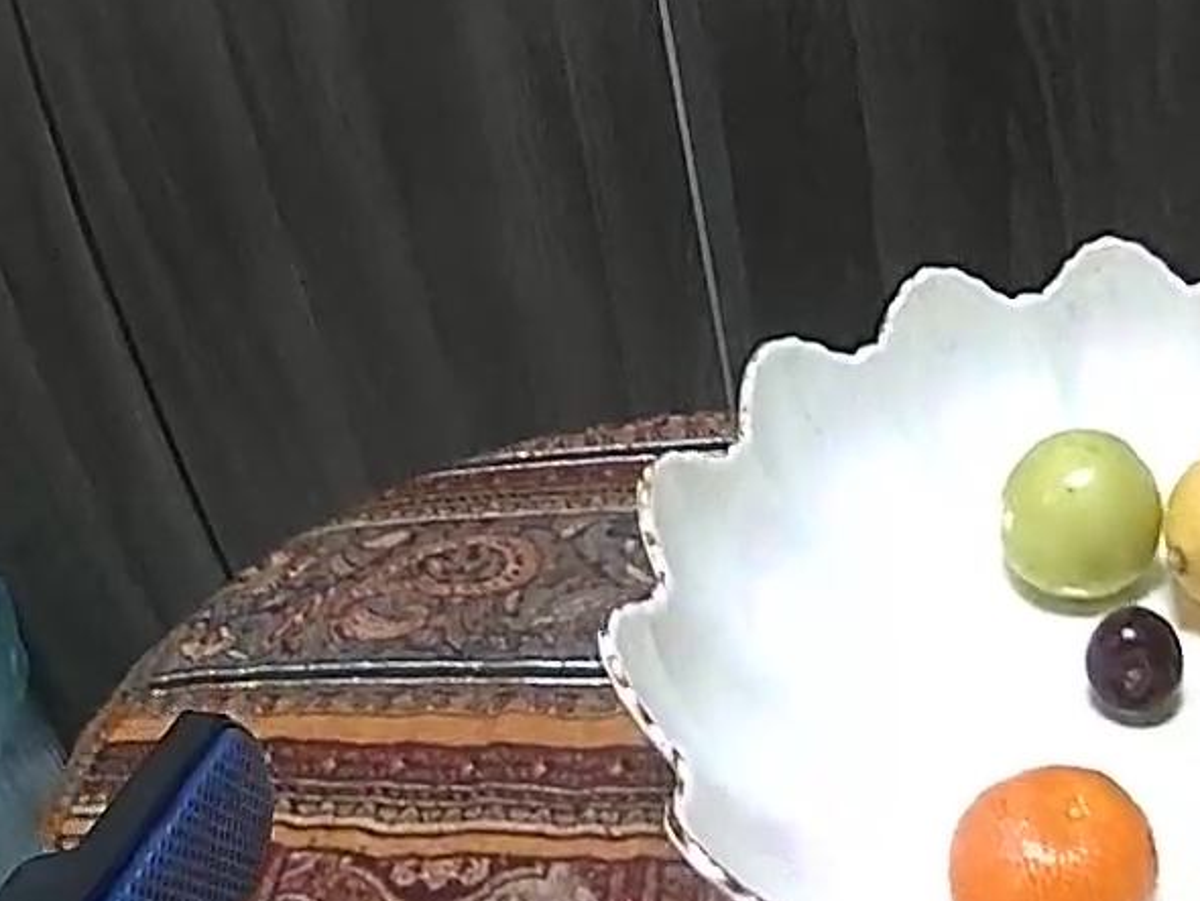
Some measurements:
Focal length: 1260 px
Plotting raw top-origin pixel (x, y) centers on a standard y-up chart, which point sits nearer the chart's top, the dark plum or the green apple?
the dark plum

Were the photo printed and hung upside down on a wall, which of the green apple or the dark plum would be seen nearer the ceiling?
the dark plum

